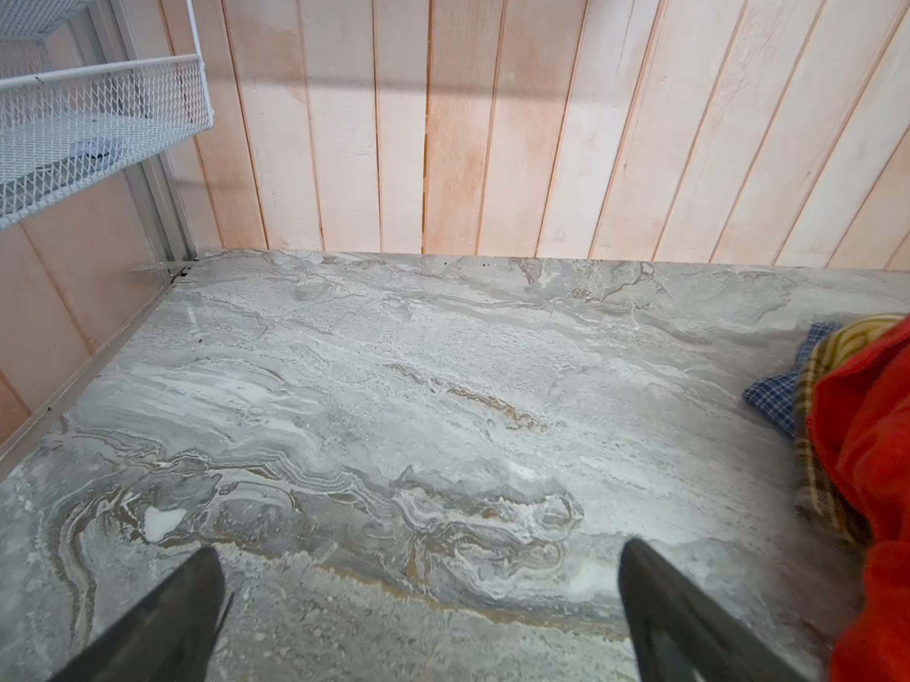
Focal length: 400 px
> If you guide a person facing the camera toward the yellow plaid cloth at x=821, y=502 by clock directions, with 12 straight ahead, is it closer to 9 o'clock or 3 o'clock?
9 o'clock
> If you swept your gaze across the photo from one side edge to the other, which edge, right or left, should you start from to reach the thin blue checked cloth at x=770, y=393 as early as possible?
right
